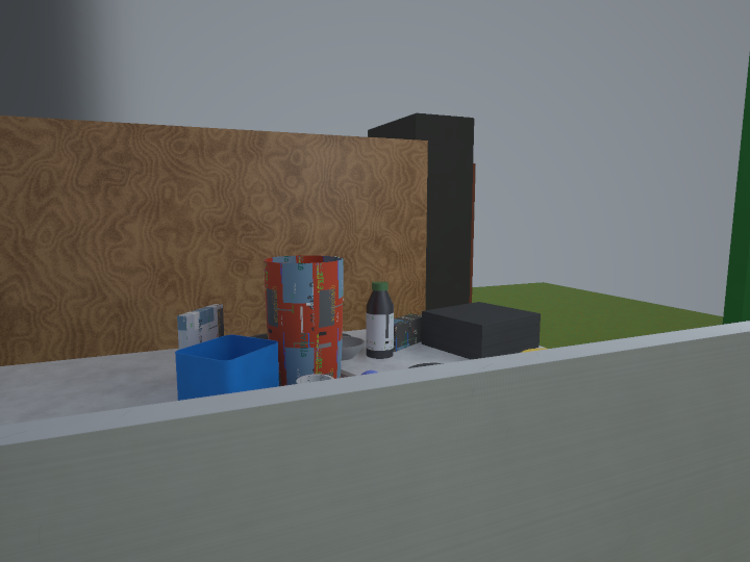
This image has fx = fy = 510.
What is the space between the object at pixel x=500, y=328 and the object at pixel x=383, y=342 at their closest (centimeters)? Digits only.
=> 8.6
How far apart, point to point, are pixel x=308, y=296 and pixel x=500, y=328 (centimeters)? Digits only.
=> 38.1
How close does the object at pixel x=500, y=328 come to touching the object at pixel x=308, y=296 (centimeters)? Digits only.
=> 24.1
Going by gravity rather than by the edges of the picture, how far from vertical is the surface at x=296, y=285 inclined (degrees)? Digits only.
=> 1
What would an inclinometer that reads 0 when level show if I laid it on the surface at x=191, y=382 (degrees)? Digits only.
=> 90
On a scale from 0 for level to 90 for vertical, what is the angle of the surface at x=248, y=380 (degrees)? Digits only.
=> 90
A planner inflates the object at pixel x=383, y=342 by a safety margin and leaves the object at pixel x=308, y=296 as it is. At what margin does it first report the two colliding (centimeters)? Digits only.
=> 11.3
